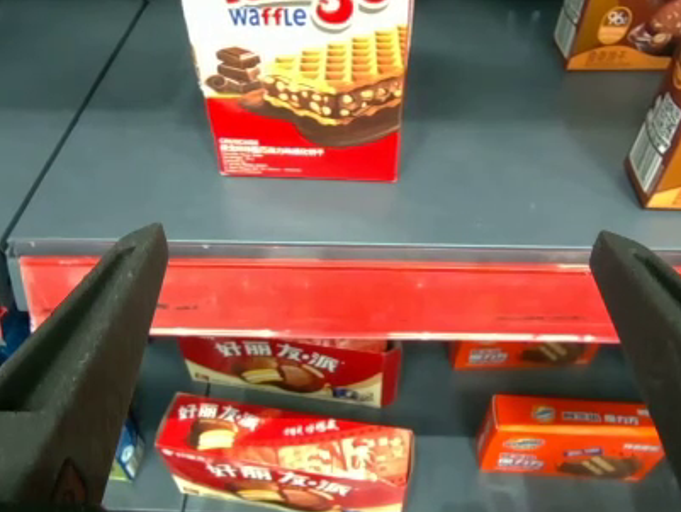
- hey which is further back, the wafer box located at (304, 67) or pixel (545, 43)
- Pixel (545, 43).
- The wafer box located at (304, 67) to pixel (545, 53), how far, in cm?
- 23.2cm.
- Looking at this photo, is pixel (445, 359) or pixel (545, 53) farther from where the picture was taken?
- Pixel (445, 359).
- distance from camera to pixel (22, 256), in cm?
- 28.9cm.
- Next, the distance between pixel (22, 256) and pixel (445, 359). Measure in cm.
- 55.0cm.
